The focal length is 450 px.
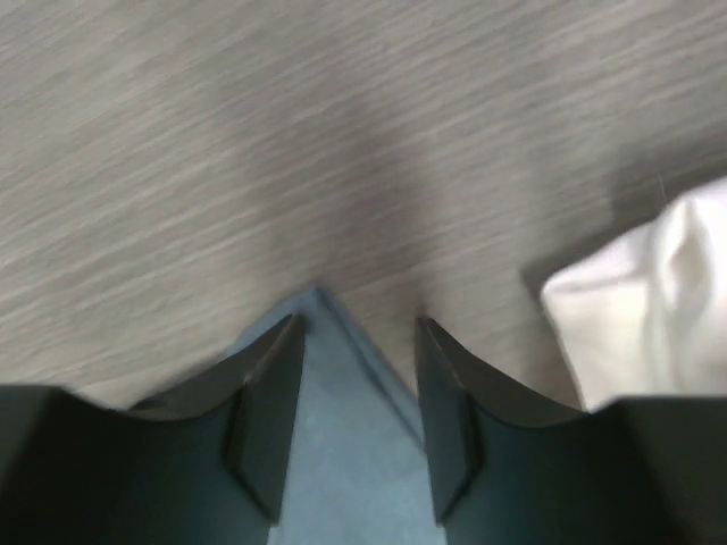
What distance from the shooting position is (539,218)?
138mm

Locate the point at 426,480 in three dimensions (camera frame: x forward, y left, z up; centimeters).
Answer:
(16.9, -2.3, -8.0)

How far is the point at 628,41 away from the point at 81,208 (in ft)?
0.59

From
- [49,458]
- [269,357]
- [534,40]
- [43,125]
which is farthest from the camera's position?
[43,125]

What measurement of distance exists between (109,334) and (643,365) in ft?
0.60

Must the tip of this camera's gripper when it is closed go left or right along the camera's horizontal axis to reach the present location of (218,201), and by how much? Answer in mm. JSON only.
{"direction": "left", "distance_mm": 46}

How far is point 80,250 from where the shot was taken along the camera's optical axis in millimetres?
159

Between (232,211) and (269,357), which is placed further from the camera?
(232,211)

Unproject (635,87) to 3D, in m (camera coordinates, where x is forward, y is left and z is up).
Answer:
(0.125, -0.077, 0.052)

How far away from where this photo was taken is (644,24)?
0.12 meters

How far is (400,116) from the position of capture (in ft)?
0.44

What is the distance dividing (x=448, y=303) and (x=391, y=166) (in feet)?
0.16

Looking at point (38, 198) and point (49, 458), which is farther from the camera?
point (38, 198)

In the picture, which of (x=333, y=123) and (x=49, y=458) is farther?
(x=333, y=123)

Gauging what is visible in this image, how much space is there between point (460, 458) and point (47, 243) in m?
0.16

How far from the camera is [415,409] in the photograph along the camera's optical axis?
16.1 centimetres

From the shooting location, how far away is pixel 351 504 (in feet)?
0.58

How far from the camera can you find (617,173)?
13.2 centimetres

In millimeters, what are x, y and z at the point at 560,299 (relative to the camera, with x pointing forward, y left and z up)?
(129, -57, -8)

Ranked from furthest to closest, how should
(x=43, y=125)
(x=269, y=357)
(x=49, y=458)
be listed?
(x=43, y=125) > (x=269, y=357) > (x=49, y=458)

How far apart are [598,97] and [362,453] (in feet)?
0.47

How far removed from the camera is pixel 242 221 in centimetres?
14.9

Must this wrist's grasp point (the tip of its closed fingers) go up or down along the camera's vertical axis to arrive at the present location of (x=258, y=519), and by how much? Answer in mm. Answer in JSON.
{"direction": "down", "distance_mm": 31}

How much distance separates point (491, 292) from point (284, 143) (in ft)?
0.27

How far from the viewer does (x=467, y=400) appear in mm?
78

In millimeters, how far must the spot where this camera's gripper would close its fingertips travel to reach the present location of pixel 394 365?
21

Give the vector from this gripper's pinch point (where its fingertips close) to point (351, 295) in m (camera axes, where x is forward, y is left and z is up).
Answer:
(0.002, 0.002, 0.010)
